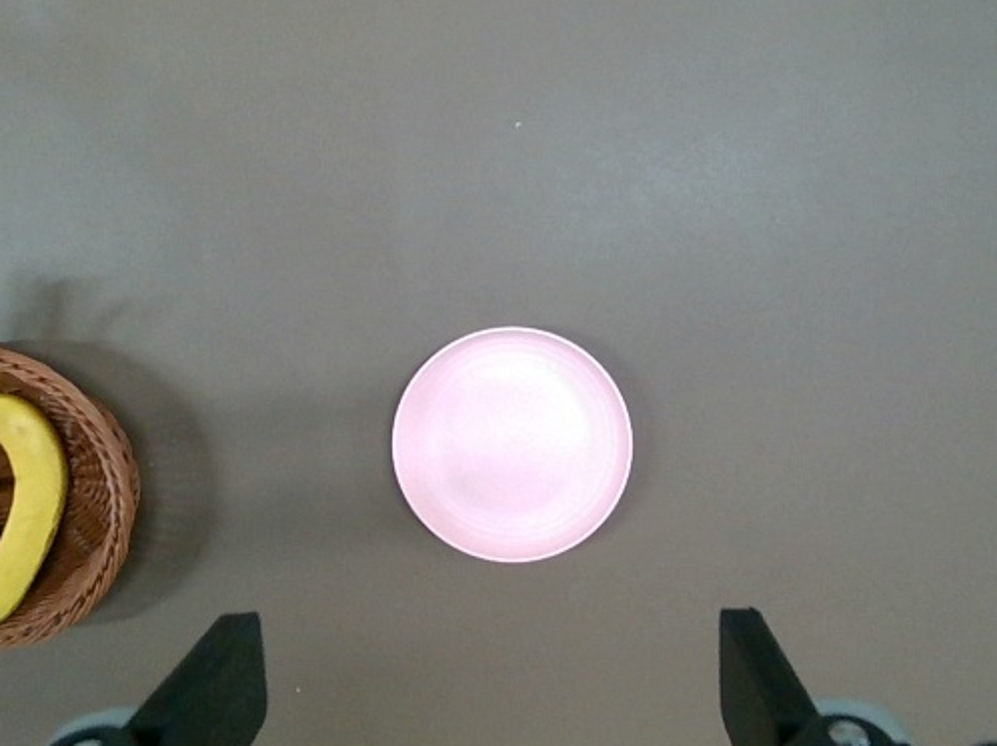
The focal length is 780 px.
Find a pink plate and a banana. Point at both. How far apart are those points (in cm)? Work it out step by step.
Pink plate: pixel (511, 443), depth ≈ 65.7 cm
Banana: pixel (23, 501), depth ≈ 60.5 cm
Difference in the image plane ≈ 38.5 cm
Depth difference = 65.7 − 60.5 = 5.2 cm
Total distance = √(difference in the image plane² + depth difference²) = √(38.5² + 5.2²) = 38.8 cm
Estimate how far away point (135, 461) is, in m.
0.666
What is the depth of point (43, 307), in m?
0.658
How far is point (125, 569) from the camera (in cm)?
67.7
